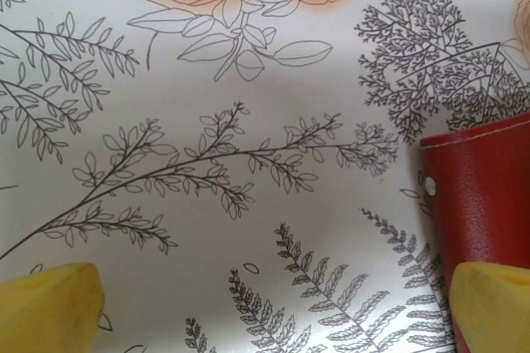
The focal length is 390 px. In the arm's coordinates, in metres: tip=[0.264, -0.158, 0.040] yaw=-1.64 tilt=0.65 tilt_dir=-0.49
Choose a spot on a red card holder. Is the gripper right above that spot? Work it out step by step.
Red card holder: at (513, 179)
Spot straight below the gripper: (263, 258)
Offset right in the picture ≈ 0.081 m
Offset up in the picture ≈ 0.024 m
Picture right, in the arm's axes = (cos(yaw), sin(yaw)) = (cos(-1.64), sin(-1.64)) = (-0.069, -0.998)
Picture up, in the arm's axes = (-sin(yaw), cos(yaw)) = (0.998, -0.069)
Move = offset right × picture right + offset up × picture up = 0.081 × (-0.069, -0.998) + 0.024 × (0.998, -0.069) = (0.018, -0.082) m
Goal = tip + move = (0.264, -0.158) + (0.018, -0.082) = (0.282, -0.240) m
Length of the move = √(0.018² + (-0.082)²) = 0.084 m
Lined up (within 0.02 m)? 0.084 ≥ 0.02, so no
